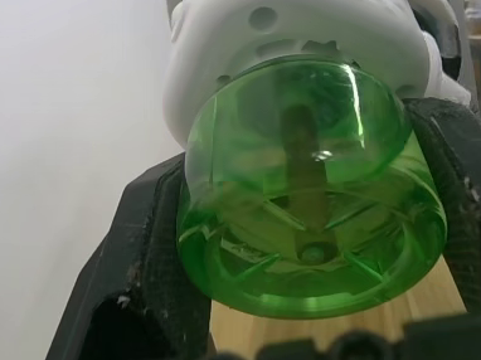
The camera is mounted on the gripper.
Let me know the depth of the green translucent liquid bottle at (311, 215). (in millimeters)
Somewhere near 78 millimeters.
How wide is the green translucent liquid bottle at (311, 215) from the gripper's point of view, in millimeters?
Roughly 41 millimeters.
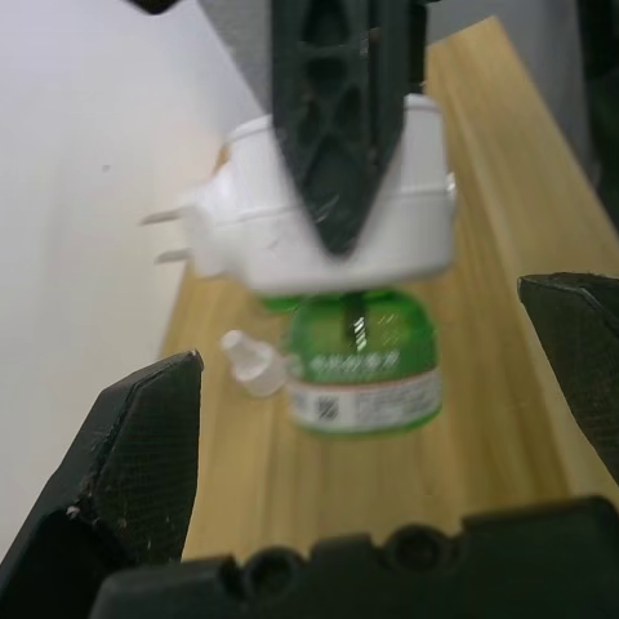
Let me know the depth of the green translucent liquid bottle at (365, 377). (in millimeters)
Somewhere near 119 millimeters.
How wide is the small white cap at (259, 370) from the gripper's point of view, in millimeters?
Roughly 29 millimeters.
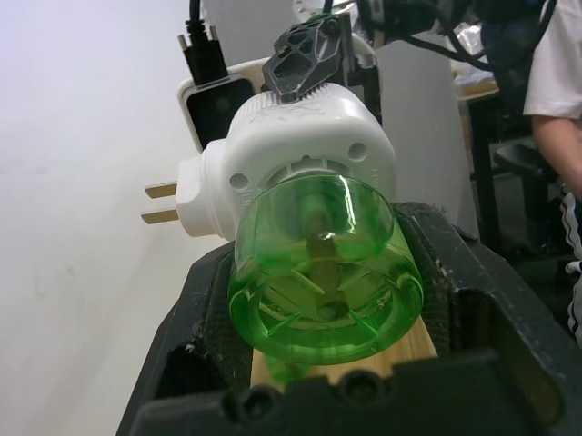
Let me know the depth of the green translucent liquid bottle at (326, 288). (in millimeters)
Somewhere near 78 millimeters.
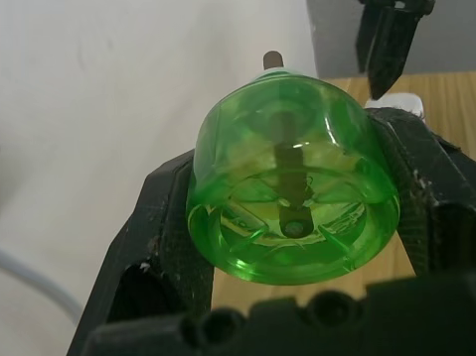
Let me know the depth of the green translucent liquid bottle at (293, 204). (in millimeters)
Somewhere near 82 millimeters.
